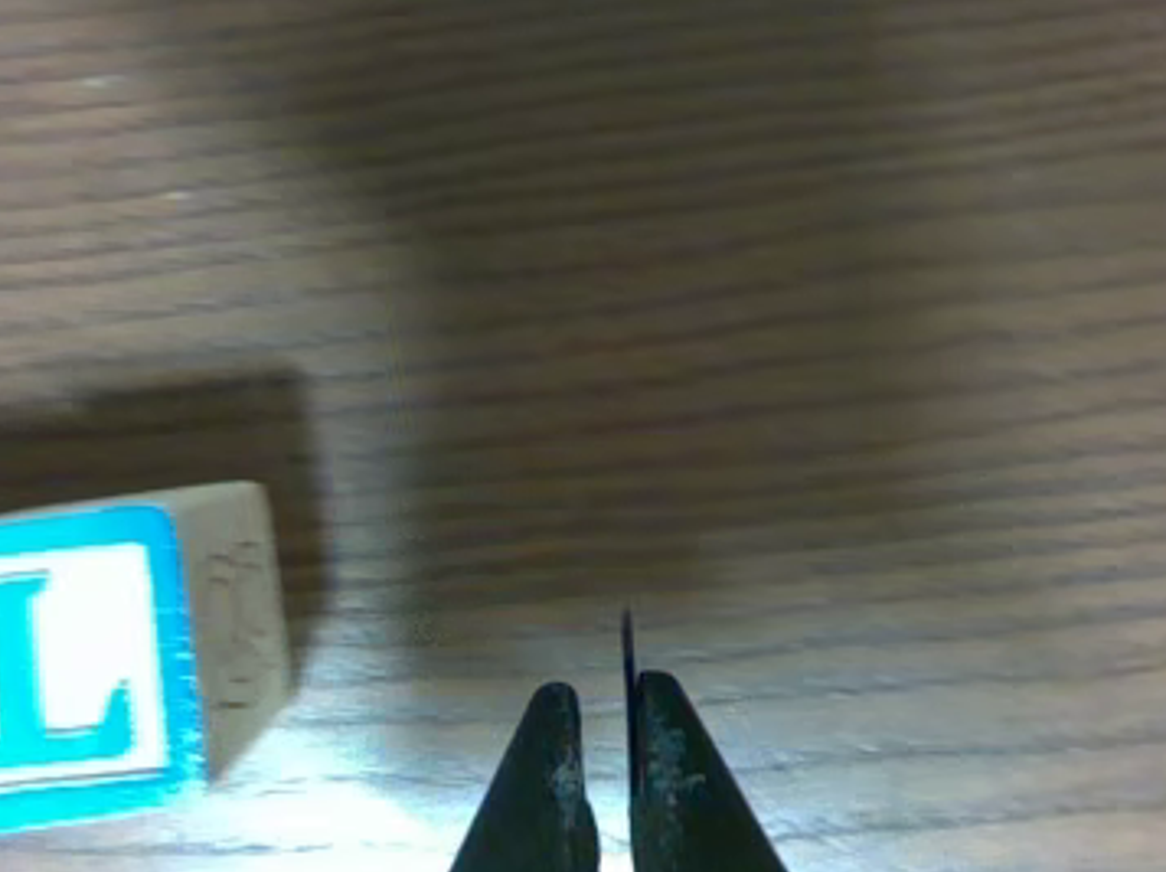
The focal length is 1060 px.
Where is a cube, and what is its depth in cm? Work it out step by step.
Location: (83, 618)
Edges: (61, 507), (108, 814)
Apparent span = √((108 - 61)² + (814 - 507)²) = 311 px
Real span ≈ 3.0 cm
Depth = focal length × real span / apparent span = 1060 × 3.0 / 311 = 10.2 cm
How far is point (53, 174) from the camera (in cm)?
13.2
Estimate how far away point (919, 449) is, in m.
0.131
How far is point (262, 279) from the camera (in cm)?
13.1
